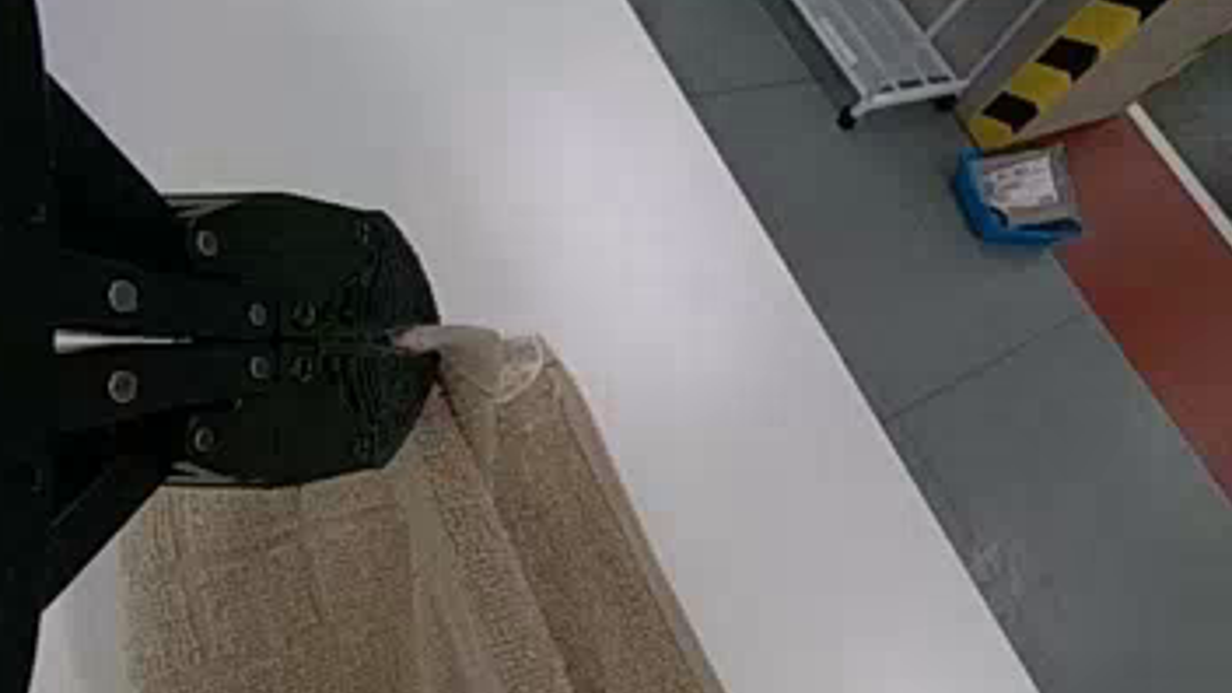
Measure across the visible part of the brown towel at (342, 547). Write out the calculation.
Physical span ~ 17.2 cm
Opposite edges: (124, 547), (645, 547)
Span in pixels = 645 - 124 = 521 px
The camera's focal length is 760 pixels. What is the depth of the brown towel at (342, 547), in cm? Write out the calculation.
Distance = focal length * physical span / span in pixels = 760 * 17.2 / 521 = 25.1 cm
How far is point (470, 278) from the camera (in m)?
0.323
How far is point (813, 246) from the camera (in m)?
1.570
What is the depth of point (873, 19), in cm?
191.5
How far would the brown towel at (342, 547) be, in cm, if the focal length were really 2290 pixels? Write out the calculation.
Distance = focal length * physical span / span in pixels = 2290 * 17.2 / 521 = 75.6 cm
